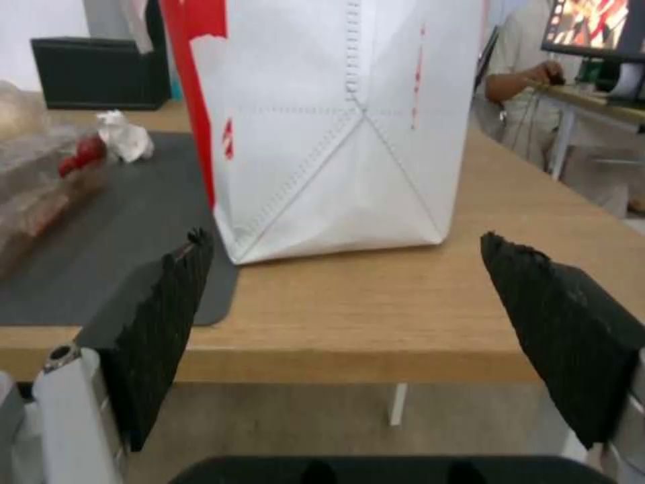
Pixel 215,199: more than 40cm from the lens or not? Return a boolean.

False

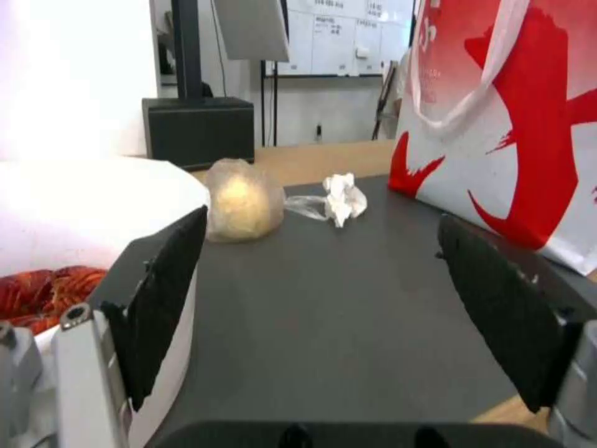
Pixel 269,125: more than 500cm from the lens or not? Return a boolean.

False

